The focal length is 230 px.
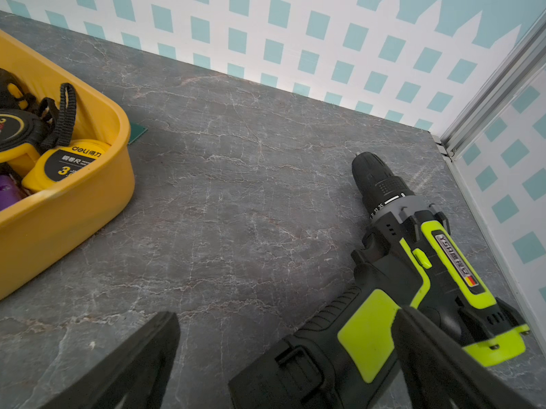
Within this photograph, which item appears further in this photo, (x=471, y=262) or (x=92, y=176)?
(x=471, y=262)

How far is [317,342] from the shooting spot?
12.5 cm

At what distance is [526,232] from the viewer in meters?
0.289

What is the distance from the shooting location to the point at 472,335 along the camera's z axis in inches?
5.78

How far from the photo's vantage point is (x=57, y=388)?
134mm

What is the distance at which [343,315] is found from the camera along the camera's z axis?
0.139m

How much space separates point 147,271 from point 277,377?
120 millimetres

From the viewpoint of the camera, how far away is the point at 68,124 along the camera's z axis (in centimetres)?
19.0

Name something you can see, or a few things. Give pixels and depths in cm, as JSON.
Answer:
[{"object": "lime-black cordless drill", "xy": [406, 254], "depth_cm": 17.2}]

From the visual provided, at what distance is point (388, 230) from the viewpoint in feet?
0.621

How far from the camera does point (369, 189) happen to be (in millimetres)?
232

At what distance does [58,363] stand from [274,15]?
0.425m

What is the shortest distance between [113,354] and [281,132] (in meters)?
0.281

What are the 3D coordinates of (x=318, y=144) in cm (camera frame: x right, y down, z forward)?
(6.4, -7.8, 31.4)

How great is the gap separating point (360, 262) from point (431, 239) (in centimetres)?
6.0

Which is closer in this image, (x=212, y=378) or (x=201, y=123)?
(x=212, y=378)

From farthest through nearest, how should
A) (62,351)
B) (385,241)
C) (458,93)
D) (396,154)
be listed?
(458,93), (396,154), (385,241), (62,351)

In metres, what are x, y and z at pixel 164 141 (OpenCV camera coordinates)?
(-0.119, -0.066, 0.261)
